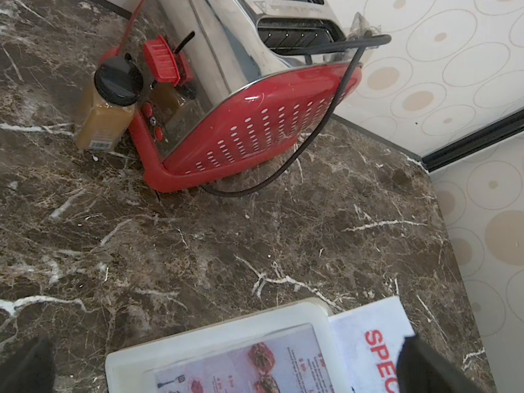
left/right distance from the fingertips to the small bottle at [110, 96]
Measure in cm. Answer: Left: 10.2 cm
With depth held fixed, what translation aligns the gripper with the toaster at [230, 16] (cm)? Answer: Right: 0.6 cm / up: 5.8 cm
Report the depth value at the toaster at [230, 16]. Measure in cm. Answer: 30.4 cm
